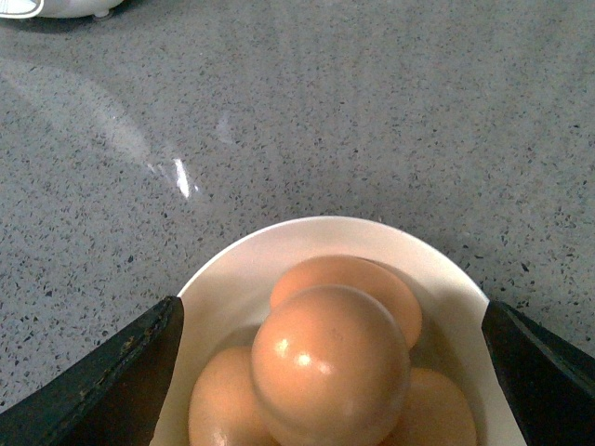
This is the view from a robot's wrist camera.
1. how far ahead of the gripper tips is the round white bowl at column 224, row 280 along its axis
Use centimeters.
Roughly 3.4 cm.
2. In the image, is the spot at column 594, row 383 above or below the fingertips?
Below.
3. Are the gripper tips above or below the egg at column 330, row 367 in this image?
Above.
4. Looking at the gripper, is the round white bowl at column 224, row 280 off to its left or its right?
Left.
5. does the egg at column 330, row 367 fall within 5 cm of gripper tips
Yes.
